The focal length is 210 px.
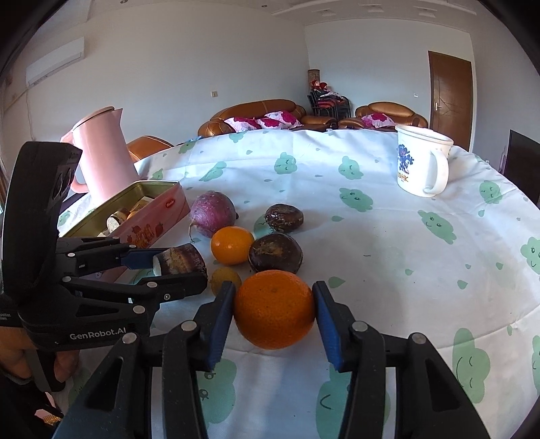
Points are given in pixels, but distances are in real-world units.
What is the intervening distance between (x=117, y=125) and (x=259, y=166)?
0.356 meters

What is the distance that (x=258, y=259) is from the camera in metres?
0.162

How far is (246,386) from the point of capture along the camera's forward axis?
10.2cm

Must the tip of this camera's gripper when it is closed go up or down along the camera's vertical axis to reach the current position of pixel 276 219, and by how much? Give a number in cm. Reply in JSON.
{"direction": "up", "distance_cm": 5.0}

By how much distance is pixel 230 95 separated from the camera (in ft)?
8.517

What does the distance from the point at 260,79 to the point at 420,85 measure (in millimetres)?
2943

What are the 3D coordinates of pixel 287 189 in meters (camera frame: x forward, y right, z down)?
(0.301, 0.022, -0.063)

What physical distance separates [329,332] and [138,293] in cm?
10.6

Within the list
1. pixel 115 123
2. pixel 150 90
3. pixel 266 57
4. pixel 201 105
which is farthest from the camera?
pixel 266 57

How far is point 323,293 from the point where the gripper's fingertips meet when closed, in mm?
38

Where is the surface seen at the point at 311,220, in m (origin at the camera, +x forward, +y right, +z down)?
(0.232, 0.043, -0.013)

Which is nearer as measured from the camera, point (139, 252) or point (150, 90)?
point (139, 252)

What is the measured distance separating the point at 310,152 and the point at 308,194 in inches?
5.36

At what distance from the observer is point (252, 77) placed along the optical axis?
271.1 cm

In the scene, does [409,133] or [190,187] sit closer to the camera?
[409,133]

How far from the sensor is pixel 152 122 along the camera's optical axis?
196.2 cm

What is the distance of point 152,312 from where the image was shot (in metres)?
0.106

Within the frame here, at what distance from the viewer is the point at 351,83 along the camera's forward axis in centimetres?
316.8

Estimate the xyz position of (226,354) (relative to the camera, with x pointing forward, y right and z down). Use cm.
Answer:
(12.0, -3.1, 8.3)

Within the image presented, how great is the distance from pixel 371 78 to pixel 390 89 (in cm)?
45.5

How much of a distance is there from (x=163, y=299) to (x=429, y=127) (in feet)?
14.289

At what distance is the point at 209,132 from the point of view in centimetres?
231.2

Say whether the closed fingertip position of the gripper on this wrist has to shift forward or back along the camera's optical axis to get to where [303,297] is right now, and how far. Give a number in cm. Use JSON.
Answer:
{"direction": "back", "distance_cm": 2.6}

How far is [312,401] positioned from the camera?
9.0cm

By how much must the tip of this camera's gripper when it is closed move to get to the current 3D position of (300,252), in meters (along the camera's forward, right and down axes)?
(0.038, 0.021, -0.021)

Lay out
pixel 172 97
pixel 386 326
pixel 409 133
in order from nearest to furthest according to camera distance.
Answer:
1. pixel 386 326
2. pixel 409 133
3. pixel 172 97

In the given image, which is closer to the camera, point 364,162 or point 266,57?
point 364,162
